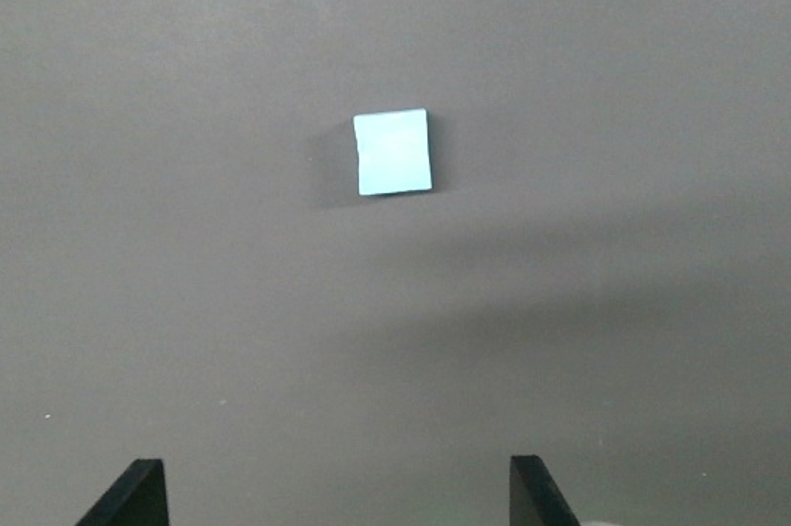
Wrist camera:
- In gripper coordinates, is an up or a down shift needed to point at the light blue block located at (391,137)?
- up
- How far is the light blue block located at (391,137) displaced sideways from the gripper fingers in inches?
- right 0.8 inches
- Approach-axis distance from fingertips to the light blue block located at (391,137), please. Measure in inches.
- 12.2 inches
